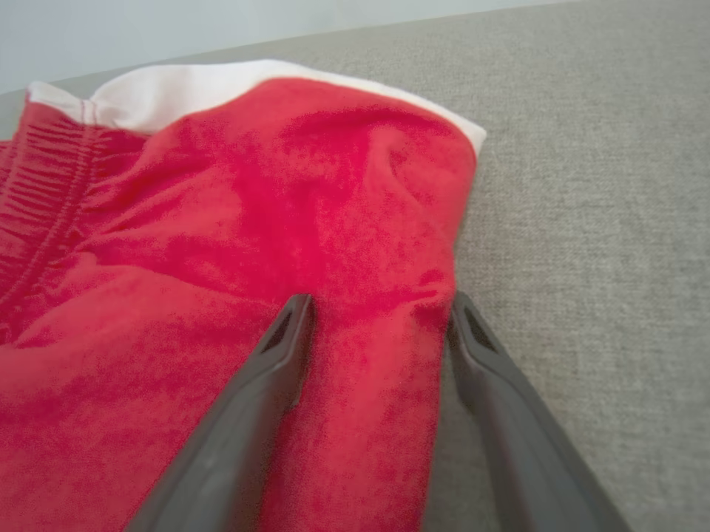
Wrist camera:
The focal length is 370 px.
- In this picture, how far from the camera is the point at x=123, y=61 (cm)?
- 26.2 centimetres
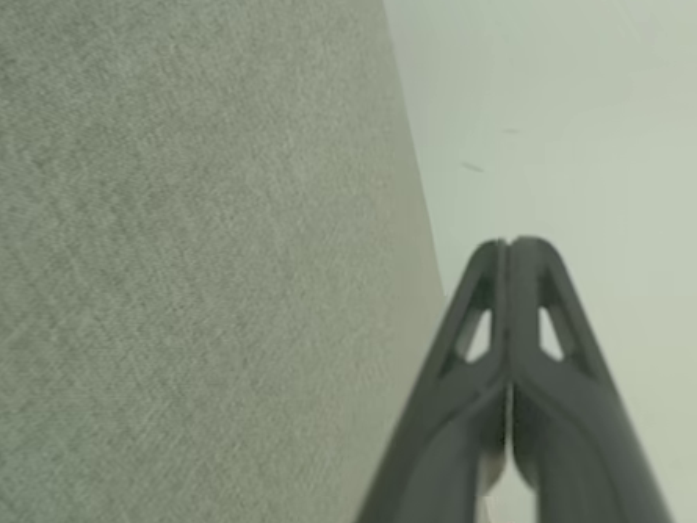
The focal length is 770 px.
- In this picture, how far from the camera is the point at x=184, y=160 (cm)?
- 25.5 centimetres
